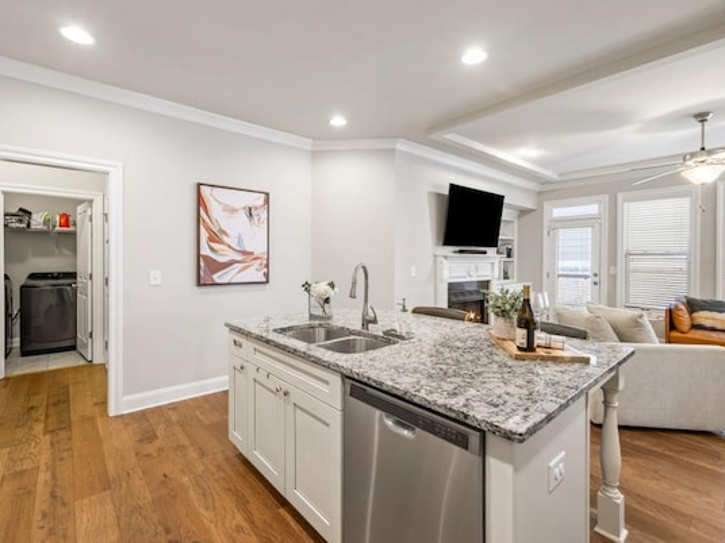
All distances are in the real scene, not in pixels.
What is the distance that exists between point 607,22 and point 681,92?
58.8 inches

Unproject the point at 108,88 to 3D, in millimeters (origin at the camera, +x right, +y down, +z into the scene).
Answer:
(-2047, -1478, 2948)

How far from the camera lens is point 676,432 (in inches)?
113

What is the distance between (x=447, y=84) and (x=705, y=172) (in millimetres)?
2562

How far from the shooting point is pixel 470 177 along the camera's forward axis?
5399mm

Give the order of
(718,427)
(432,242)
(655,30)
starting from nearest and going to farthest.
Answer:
(655,30)
(718,427)
(432,242)

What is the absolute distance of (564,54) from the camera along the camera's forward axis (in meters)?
2.63

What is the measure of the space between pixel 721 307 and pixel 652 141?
7.20ft

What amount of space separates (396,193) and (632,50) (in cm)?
231

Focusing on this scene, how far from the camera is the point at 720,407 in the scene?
278 centimetres

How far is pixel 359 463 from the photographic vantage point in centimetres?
147

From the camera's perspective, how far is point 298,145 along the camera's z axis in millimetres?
4230

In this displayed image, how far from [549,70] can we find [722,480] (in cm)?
288

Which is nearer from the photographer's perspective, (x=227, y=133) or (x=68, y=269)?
(x=227, y=133)

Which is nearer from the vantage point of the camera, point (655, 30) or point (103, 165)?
point (655, 30)

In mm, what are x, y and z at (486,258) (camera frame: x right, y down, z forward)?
(1837, -198, 5682)

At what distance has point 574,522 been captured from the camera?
140 centimetres

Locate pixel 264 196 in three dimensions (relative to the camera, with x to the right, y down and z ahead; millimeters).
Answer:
(-1039, -792, 3914)

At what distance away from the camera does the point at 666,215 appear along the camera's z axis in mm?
5649

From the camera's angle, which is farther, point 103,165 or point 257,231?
point 257,231

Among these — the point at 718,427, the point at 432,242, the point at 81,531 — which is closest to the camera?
the point at 81,531

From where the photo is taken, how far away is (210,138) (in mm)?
3547

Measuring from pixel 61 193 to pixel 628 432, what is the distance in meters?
5.93
